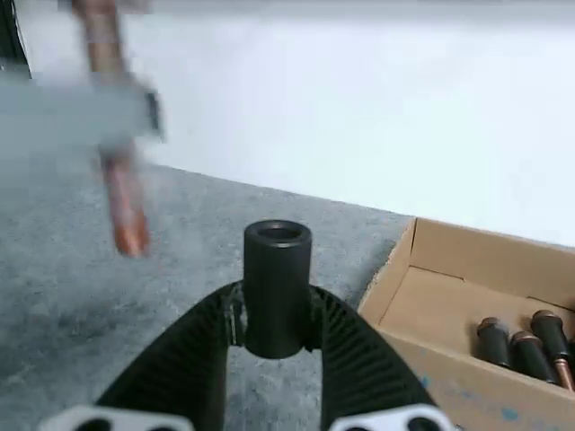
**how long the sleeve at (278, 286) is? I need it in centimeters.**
3.8cm

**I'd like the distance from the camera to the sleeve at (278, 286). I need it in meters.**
0.104m

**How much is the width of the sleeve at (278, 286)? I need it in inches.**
0.7in

